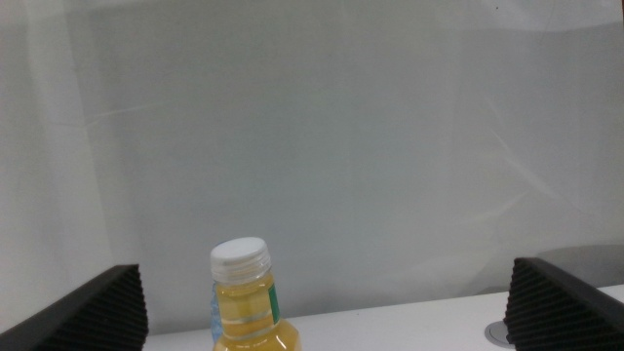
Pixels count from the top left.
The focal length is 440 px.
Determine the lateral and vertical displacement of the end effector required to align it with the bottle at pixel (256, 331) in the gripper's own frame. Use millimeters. Left: 42 millimetres, then down: 124 millimetres
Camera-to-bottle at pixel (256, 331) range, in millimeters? 292 millimetres
